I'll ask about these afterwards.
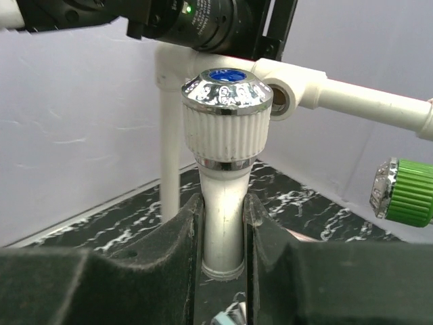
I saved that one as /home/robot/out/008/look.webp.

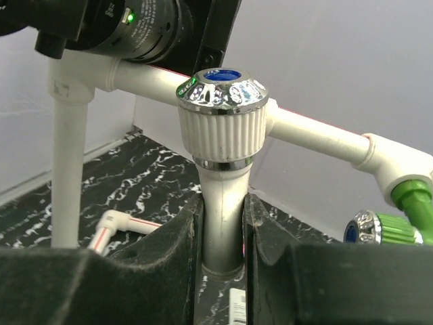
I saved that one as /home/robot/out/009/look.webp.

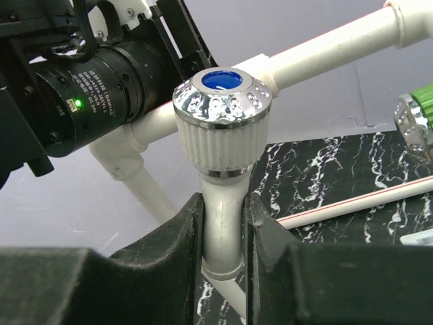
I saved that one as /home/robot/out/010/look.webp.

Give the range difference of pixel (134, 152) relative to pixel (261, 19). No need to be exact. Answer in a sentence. That's about -0.38 metres.
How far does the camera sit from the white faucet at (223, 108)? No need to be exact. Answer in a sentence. The camera is 0.10 metres from the white faucet at (223, 108).
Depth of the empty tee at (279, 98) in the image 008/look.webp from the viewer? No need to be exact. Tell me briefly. Depth: 0.23 metres.
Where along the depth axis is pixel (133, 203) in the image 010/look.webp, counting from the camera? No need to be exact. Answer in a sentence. The depth is 0.65 metres.
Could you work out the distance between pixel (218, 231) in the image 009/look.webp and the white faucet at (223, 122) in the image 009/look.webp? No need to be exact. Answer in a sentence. That's roughly 0.05 metres.
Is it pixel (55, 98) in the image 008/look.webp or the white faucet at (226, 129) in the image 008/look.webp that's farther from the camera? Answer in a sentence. Pixel (55, 98) in the image 008/look.webp, it's more distant.
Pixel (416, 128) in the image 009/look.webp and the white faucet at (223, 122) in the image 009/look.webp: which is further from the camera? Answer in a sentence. Pixel (416, 128) in the image 009/look.webp, it's more distant.
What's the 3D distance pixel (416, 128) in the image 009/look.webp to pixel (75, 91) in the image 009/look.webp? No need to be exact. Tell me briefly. Close to 0.63 metres.
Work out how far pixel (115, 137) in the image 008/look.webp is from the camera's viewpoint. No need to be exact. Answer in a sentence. That's 0.68 metres.
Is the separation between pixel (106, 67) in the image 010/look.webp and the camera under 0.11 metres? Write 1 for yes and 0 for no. 0
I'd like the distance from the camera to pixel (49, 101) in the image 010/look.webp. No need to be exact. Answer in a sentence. It's roughly 0.17 metres from the lens.
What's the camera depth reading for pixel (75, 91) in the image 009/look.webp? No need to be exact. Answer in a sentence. It's roughly 0.23 metres from the lens.
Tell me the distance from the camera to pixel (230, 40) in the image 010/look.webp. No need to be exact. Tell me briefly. Approximately 0.70 metres.
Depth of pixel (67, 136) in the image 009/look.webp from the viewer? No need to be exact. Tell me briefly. Roughly 0.26 metres from the viewpoint.
